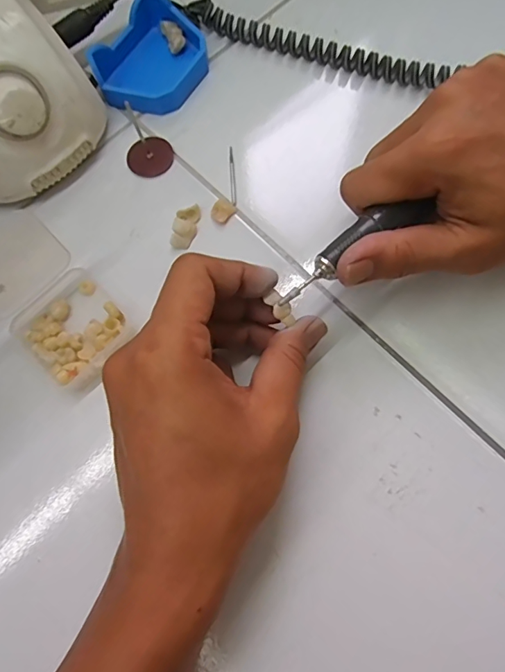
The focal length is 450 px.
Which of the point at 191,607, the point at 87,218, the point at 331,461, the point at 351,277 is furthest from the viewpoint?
the point at 87,218

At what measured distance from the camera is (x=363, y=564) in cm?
22.7

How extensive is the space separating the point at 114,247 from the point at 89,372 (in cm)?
8.0

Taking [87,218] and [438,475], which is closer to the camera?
[438,475]

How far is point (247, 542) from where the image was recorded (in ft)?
0.609

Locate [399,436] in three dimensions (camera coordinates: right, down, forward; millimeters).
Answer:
(79, 54, 243)

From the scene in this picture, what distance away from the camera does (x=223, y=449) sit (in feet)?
0.587

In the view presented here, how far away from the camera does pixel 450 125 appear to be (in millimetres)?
202

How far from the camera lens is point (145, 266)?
277 mm

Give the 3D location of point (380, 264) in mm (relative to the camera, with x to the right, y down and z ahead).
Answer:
(62, -35, 220)

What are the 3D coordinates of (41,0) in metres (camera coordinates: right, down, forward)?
(-0.156, -0.249, 0.329)

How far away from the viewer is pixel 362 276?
0.722 feet

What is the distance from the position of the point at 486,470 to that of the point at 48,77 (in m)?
0.323

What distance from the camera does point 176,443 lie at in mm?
176

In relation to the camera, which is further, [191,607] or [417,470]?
[417,470]

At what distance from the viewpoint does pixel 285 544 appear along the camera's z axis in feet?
0.741

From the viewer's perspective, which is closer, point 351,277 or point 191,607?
point 191,607

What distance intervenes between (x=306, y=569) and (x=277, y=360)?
0.105 metres

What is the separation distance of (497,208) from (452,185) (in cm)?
2.3

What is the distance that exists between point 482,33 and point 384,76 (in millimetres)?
303

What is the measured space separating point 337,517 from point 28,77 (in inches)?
11.40

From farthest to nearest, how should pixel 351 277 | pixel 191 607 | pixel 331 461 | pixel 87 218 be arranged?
pixel 87 218, pixel 331 461, pixel 351 277, pixel 191 607

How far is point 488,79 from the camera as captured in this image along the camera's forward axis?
0.703ft
